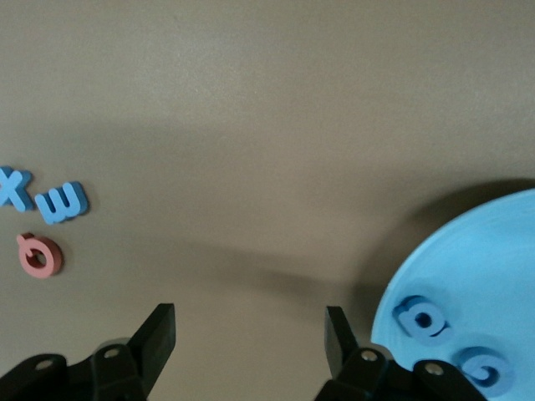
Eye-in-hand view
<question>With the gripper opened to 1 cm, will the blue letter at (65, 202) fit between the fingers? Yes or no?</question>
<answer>no</answer>
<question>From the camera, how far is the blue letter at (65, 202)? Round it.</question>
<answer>around 9 in</answer>
